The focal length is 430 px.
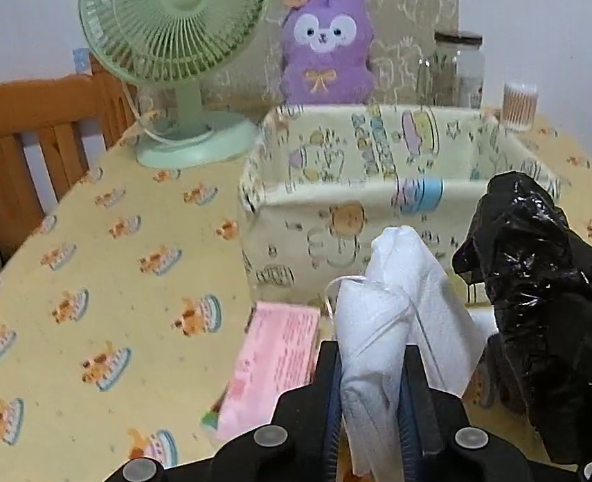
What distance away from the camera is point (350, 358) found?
0.338ft

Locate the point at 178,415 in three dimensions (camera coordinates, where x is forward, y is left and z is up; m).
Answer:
(0.228, 0.071, -0.100)

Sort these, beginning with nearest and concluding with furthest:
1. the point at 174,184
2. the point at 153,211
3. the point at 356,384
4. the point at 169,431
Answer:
the point at 356,384 → the point at 169,431 → the point at 153,211 → the point at 174,184

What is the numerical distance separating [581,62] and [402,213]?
0.668m

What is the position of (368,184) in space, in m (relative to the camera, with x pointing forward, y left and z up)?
(0.229, -0.039, 0.031)

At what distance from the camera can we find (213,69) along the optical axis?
462 mm

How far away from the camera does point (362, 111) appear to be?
1.155 ft

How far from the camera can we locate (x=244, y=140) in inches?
21.87

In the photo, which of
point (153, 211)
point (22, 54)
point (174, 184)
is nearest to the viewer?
point (153, 211)

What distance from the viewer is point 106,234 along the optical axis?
0.398m

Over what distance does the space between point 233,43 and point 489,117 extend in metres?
0.294

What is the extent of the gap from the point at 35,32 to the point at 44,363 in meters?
0.682

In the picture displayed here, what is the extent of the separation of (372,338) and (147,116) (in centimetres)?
70.9

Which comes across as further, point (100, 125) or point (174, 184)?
point (100, 125)

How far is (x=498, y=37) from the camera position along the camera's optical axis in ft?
1.999

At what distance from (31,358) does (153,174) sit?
296 mm

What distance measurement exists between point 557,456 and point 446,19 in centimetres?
68.0

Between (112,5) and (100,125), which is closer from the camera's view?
(112,5)

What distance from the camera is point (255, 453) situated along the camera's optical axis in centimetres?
7.0

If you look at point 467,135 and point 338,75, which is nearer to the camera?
point 467,135

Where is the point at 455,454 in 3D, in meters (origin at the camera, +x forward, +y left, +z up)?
(0.066, -0.028, -0.039)

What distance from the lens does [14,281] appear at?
1.128 ft

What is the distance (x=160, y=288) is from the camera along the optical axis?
326 mm
